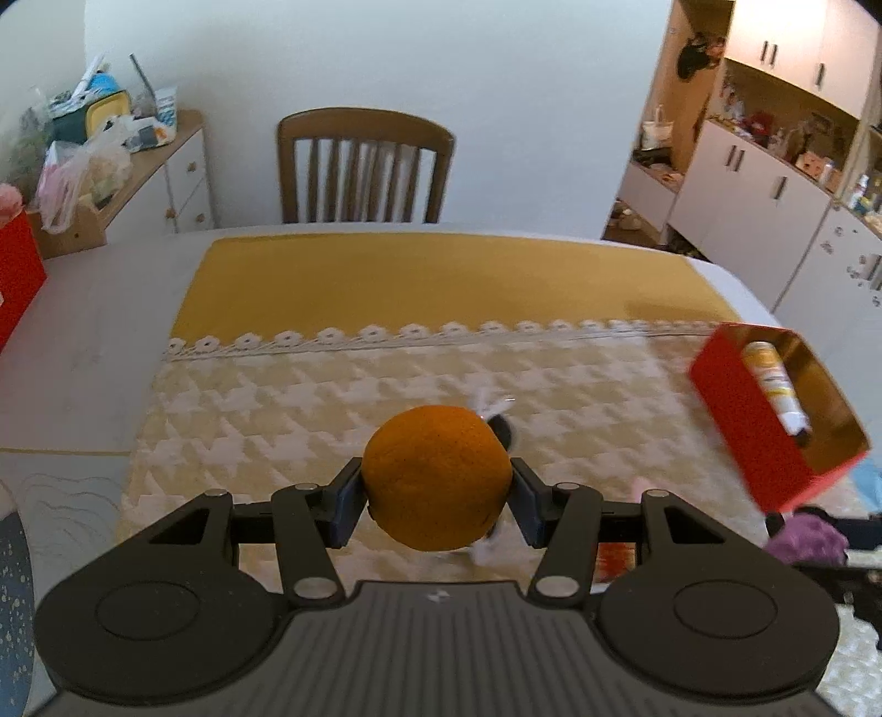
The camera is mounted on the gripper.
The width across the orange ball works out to 0.047 metres.
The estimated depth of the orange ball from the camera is 0.122 metres.
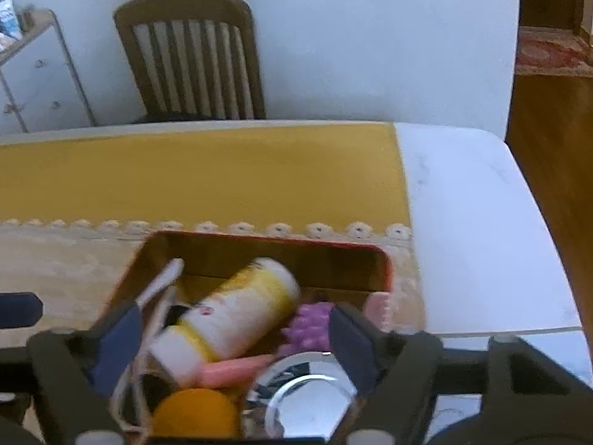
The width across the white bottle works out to 0.043 metres.
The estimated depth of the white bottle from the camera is 0.300 metres.
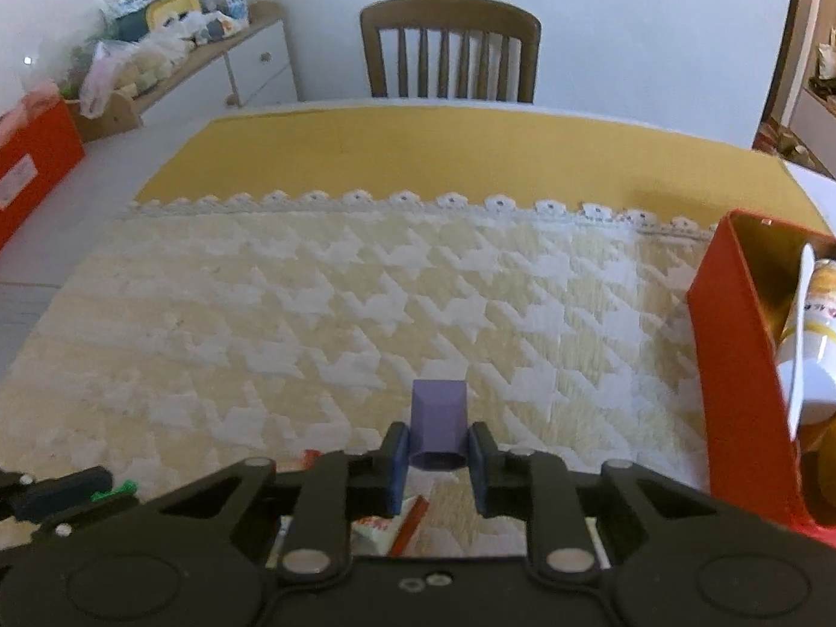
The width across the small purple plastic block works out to 0.017 metres.
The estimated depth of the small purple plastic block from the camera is 0.137 metres.
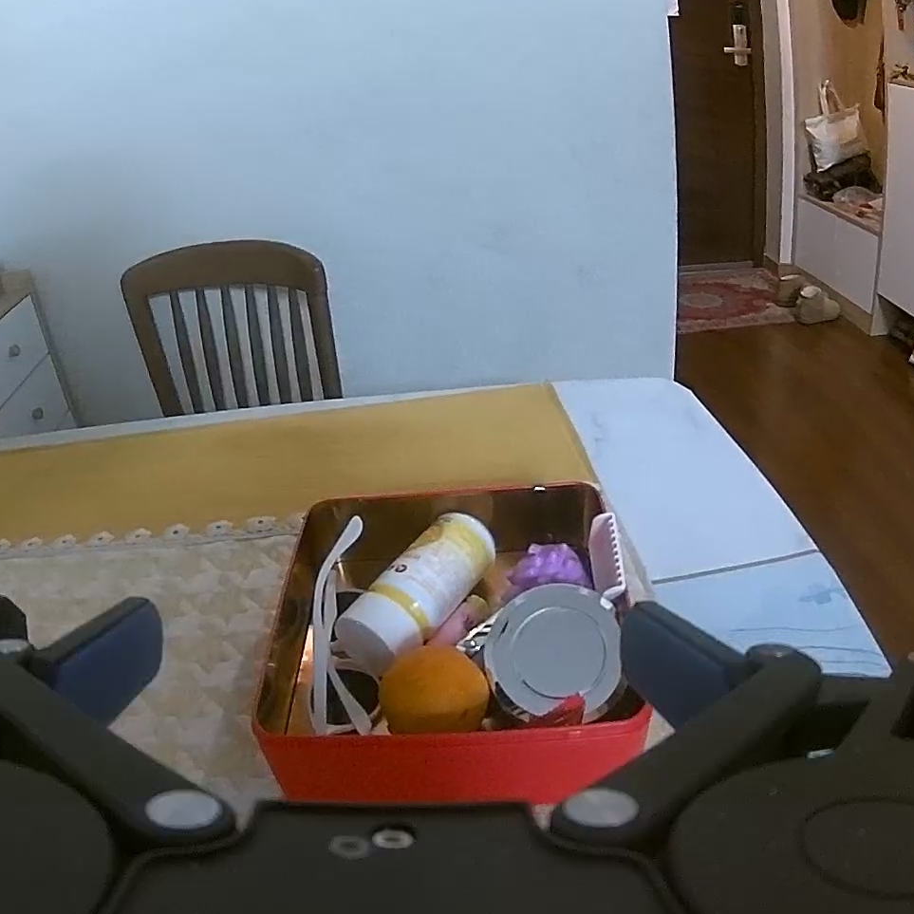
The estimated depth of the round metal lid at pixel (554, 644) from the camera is 0.335 metres.
